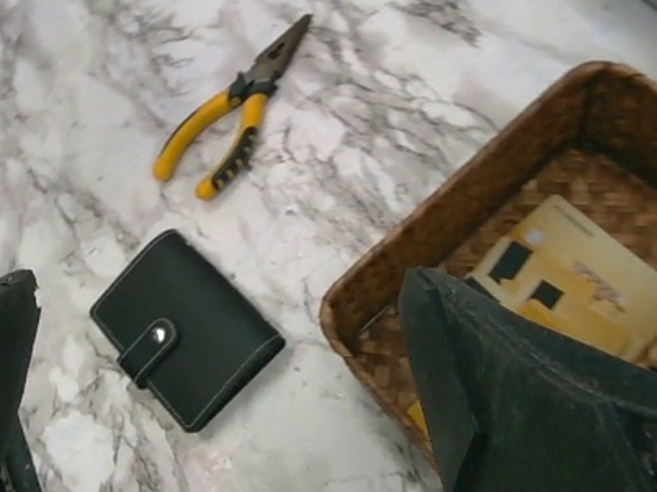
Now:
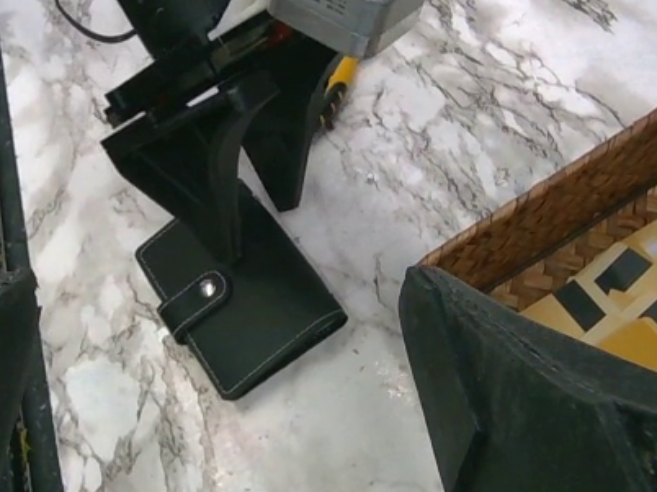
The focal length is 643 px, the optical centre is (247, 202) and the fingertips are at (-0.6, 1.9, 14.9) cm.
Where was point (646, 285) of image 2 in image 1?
[529, 270]
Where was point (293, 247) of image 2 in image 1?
[229, 284]
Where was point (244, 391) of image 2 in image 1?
[205, 421]
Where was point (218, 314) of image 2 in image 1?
[172, 356]
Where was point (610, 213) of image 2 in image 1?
[494, 212]
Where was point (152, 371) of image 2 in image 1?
[121, 417]
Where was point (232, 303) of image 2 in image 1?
[183, 343]
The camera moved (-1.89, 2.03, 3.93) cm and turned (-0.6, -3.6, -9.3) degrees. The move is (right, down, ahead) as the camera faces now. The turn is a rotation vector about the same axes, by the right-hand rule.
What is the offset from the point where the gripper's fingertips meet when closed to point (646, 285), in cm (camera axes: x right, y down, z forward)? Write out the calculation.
In image 1: (529, 270)
Lens distortion: small
With the camera's turn undone = (529, 270) rotated by (0.6, 3.6, 9.3) degrees = (563, 314)
Shift in x = 563 - 646 = -83 px
Pixels from centre = 563 - 247 = 316 px
Depth = (focal length * move right - pixels from centre * move ahead) / shift = (643 * (-1.89) - 316 * 3.93) / (-83) = (-1215.27 - 1241.88) / (-83) = -2457.15 / (-83) = 29.6 cm
Right of the camera ≈ 18.6 cm
Down from the camera ≈ 3.9 cm
From the fingertips = (right, down, depth) - fingertips = (18.6, 3.9, 29.6) - (-0.6, 1.9, 14.9) = (19.2, 2.0, 14.7) cm
Between the fingers? no
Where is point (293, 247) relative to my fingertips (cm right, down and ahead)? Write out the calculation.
In image 1: (229, 284)
Lens distortion: small
With the camera's turn undone = (229, 284) rotated by (0.6, 3.6, 9.3) degrees = (257, 276)
Shift in x = 257 - 293 = -36 px
Pixels from centre = 257 - 247 = 10 px
Depth = (focal length * move right - pixels from centre * move ahead) / shift = (643 * (-1.89) - 10 * 3.93) / (-36) = (-1215.27 - 39.3) / (-36) = -1254.57 / (-36) = 34.8 cm
Right of the camera = (x - centre x) * depth / focal length = (293 - 247) * 34.8 / 643 = 2.5 cm
Down from the camera = (y - centre y) * depth / focal length = (247 - 202) * 34.8 / 643 = 2.4 cm
From the fingertips = (right, down, depth) - fingertips = (2.5, 2.4, 34.8) - (-0.6, 1.9, 14.9) = (3.1, 0.5, 19.9) cm
Between the fingers? no
